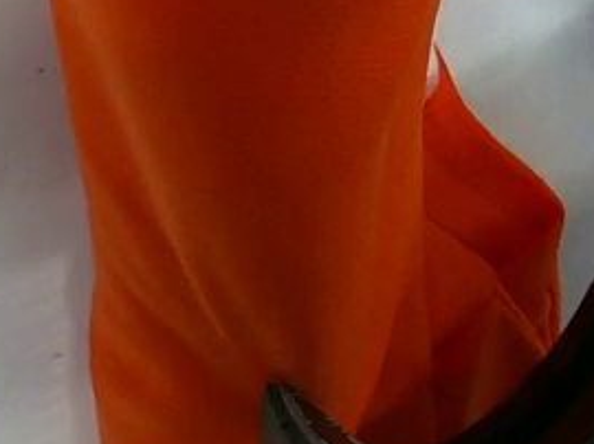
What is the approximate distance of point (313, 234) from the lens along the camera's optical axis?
0.494 feet

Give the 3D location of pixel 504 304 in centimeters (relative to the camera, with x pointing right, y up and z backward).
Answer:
(5.1, -2.1, -22.5)

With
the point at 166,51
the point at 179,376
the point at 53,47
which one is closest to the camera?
the point at 166,51

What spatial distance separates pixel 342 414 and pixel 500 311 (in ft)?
0.234

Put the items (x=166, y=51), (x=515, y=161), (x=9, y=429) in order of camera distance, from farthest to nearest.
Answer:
(x=515, y=161) → (x=9, y=429) → (x=166, y=51)

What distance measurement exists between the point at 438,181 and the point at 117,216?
9.4 cm

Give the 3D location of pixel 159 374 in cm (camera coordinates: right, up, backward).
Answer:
(-2.6, -3.0, -16.4)

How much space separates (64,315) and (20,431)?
3.4 centimetres

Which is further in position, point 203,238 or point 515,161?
point 515,161

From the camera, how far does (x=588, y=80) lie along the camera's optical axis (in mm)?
241

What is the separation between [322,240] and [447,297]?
75mm

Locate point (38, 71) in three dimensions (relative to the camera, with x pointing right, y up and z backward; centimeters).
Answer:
(-5.6, 3.3, -18.4)

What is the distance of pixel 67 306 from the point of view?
8.02 inches

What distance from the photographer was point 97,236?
169 mm

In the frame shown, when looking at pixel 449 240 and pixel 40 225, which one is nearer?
pixel 40 225

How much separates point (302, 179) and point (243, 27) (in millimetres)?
26

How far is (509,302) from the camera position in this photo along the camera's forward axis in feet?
0.748

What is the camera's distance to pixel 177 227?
149mm

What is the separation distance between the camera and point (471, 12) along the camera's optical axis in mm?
221

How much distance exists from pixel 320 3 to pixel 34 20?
7.3 centimetres

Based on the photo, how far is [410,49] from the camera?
14.8 cm

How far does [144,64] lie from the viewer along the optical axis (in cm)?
14.1

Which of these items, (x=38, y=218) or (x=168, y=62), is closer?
(x=168, y=62)
